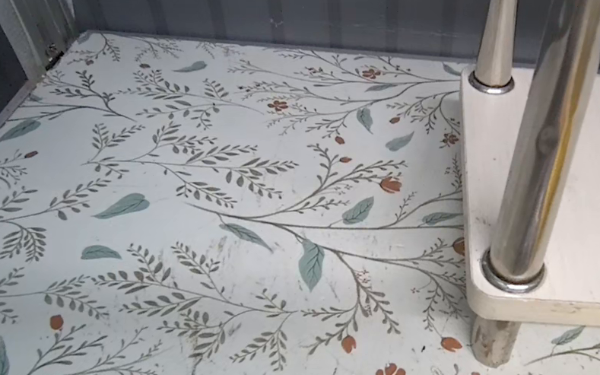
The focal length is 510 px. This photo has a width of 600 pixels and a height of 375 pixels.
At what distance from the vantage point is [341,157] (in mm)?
400

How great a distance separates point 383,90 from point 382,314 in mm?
231

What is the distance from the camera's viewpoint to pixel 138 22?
1.953 ft

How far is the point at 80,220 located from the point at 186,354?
12.7 cm

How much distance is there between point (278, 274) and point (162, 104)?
0.653 ft

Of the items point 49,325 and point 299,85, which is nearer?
point 49,325

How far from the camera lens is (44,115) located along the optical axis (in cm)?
45.9

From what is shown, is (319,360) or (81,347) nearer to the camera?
(319,360)

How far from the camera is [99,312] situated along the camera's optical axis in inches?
12.37

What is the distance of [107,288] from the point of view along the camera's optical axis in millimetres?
326

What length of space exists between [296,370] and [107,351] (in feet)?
0.322

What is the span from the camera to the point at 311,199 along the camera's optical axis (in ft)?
1.207

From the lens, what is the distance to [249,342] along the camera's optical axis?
0.942 feet

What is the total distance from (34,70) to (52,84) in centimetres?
11.2

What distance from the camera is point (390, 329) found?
281mm

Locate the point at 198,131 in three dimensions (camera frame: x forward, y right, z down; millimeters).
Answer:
(434, -70, -35)

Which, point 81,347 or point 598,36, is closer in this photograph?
point 598,36

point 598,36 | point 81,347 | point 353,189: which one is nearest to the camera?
point 598,36

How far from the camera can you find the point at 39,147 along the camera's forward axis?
0.429 metres

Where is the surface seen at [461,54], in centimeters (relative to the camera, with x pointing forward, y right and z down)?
(54.1, 17.1, -13.0)

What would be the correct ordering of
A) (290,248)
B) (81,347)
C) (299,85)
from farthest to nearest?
(299,85)
(290,248)
(81,347)

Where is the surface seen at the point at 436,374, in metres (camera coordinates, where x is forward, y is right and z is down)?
(0.256, 0.071, 0.093)
